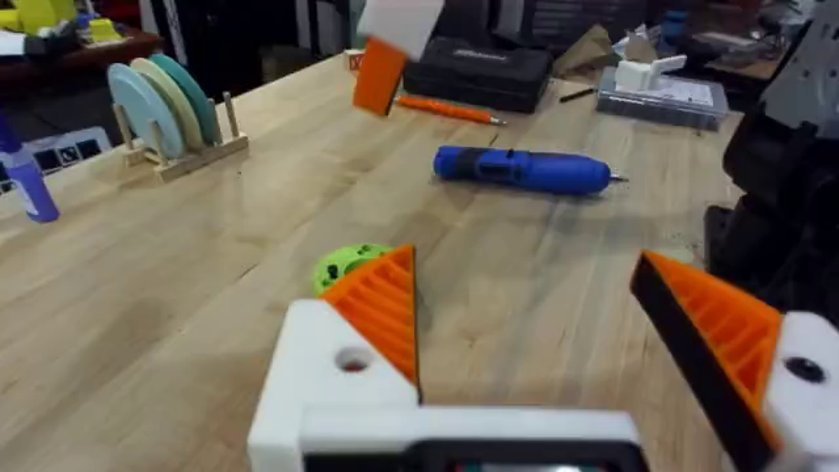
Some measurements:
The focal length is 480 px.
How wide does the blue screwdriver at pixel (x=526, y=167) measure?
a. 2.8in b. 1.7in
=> b.
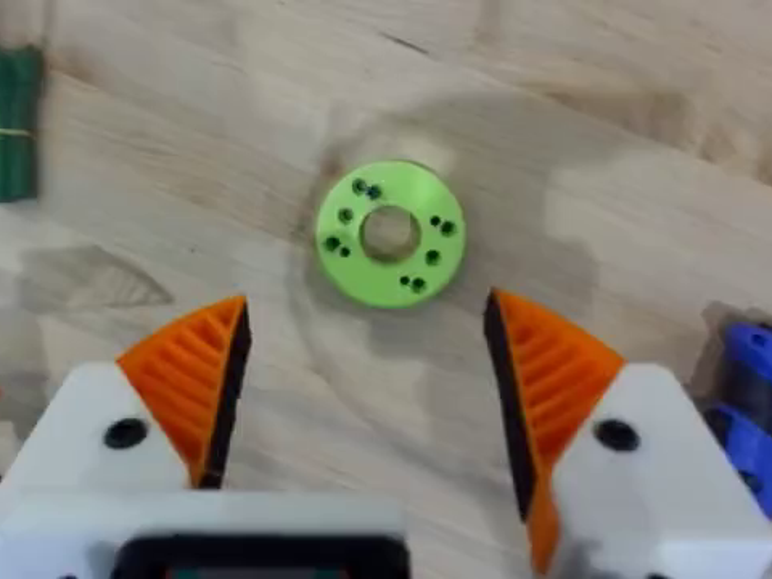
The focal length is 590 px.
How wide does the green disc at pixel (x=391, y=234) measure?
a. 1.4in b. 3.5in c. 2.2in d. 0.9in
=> b.
